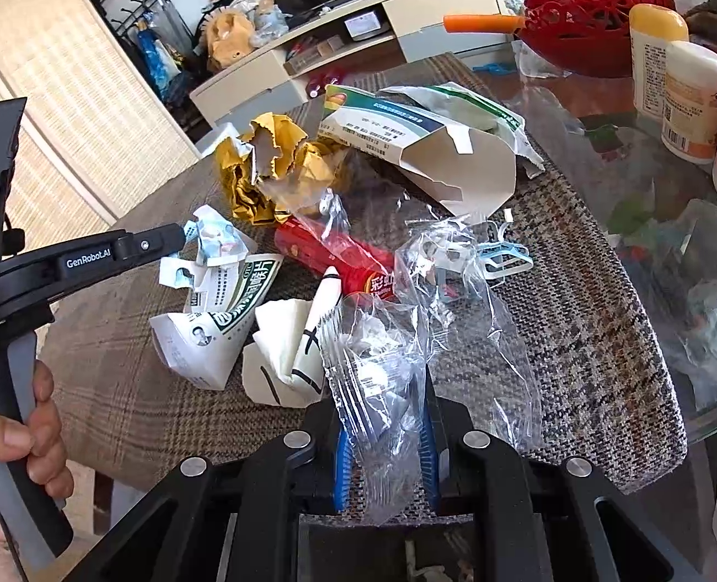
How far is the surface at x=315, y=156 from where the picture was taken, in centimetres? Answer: 20.7
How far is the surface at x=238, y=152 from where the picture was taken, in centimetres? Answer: 20.5
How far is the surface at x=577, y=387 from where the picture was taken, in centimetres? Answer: 11.5
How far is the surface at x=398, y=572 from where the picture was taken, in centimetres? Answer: 35.4
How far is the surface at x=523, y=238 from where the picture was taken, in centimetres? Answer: 16.9
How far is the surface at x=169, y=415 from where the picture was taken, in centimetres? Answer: 20.8
